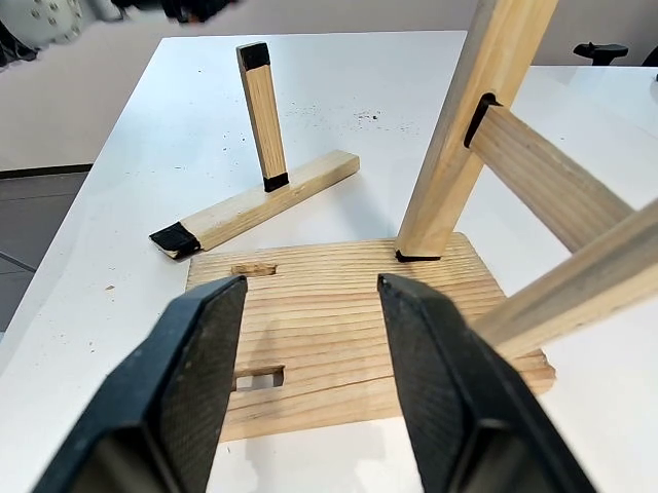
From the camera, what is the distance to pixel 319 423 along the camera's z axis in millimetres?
175

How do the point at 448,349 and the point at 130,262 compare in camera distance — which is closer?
the point at 448,349

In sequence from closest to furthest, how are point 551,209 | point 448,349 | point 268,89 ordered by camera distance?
point 448,349 < point 551,209 < point 268,89

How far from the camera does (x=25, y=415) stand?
0.628 feet

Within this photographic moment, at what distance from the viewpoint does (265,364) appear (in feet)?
0.61

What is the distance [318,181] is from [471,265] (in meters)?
0.18

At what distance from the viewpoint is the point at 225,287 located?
0.285 feet

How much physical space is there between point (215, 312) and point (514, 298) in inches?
5.25

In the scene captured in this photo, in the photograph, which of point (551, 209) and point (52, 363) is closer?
point (551, 209)

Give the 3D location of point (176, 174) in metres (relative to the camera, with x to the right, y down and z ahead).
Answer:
(-0.170, -0.104, 0.362)

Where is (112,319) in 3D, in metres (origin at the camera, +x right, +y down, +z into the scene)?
(-0.159, 0.042, 0.237)

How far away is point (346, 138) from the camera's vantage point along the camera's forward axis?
420 mm

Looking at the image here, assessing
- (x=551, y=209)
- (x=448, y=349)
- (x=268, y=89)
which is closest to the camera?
(x=448, y=349)

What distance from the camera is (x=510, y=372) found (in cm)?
6.0

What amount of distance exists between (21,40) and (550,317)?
40.6cm

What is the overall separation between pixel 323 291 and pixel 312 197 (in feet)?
0.48

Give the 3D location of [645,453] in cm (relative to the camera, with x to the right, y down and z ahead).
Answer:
(18.6, 10.9, 17.4)

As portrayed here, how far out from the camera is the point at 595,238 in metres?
0.12

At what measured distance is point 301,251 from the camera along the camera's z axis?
252 millimetres

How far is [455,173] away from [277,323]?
150 mm

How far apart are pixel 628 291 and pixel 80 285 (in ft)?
1.12

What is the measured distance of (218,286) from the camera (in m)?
0.09

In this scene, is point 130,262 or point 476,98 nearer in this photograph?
point 476,98
